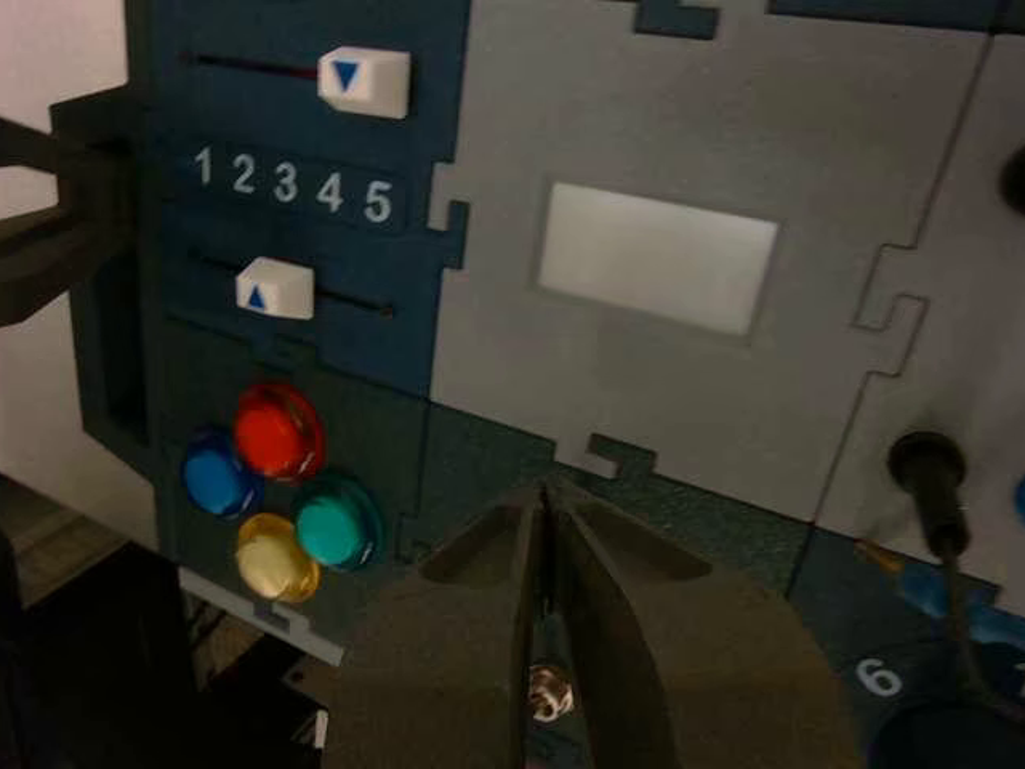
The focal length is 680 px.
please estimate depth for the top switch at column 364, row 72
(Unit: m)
0.150 meters
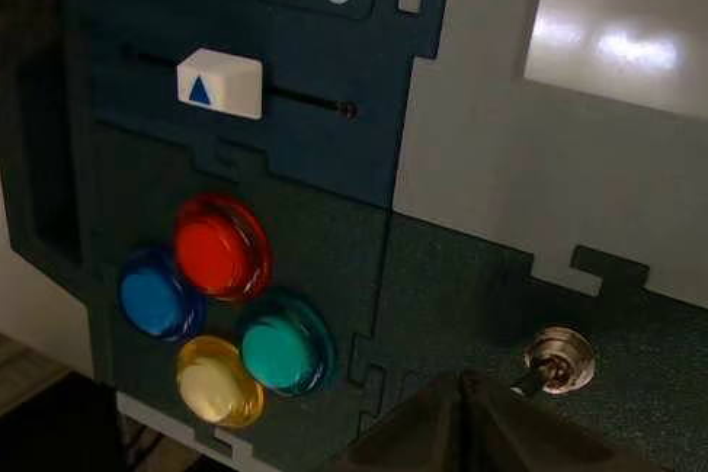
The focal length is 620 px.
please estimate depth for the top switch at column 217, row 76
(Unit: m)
0.143 meters
